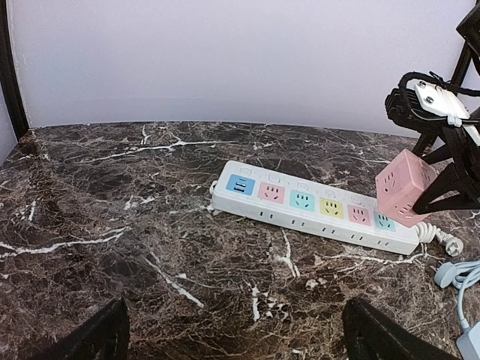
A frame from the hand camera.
Q: If the image were mistakenly rotated a full 360 degrees, which side of centre would the power strip land on, right or left?
[A] left [B] right
A: B
Q: If objects are stored in an array ordered by image column, with index 0 at the left, which gets index 0: the power strip or the pink cube plug?
[A] the power strip [B] the pink cube plug
A: A
Q: In a right-to-left scan of the image, is the pink cube plug met after or before the midpoint?
[A] before [B] after
A: A
